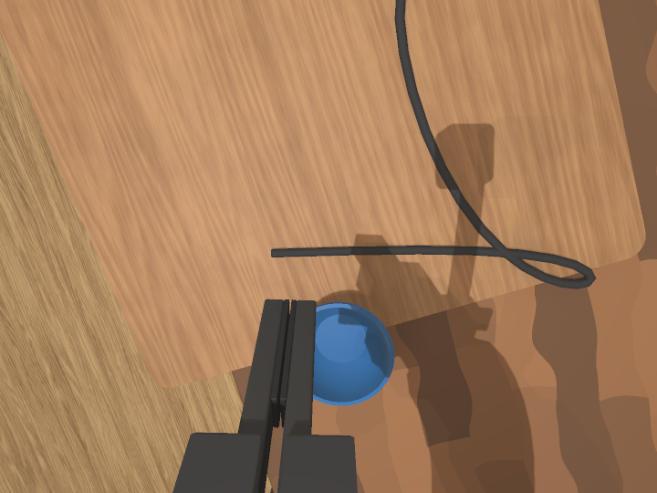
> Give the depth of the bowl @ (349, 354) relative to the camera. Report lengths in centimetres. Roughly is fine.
Around 29 cm
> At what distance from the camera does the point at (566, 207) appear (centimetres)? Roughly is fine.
Around 26 cm
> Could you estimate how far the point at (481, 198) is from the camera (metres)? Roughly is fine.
Around 0.27 m
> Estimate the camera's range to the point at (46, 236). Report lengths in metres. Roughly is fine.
Around 1.08 m
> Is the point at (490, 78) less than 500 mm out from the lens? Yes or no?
Yes
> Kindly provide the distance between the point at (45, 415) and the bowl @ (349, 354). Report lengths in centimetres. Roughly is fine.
Around 141 cm
